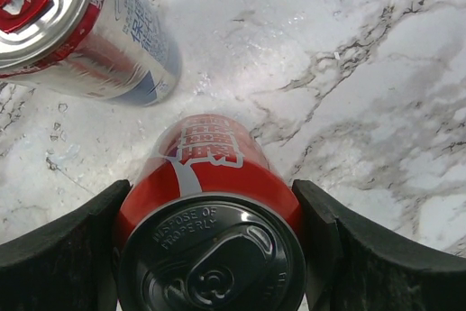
Question: Estimate the straight-line distance from the gripper tips to the dark lid located at [211, 273]. Report lengths in centimeters. Leave out the unit.
Answer: 5.5

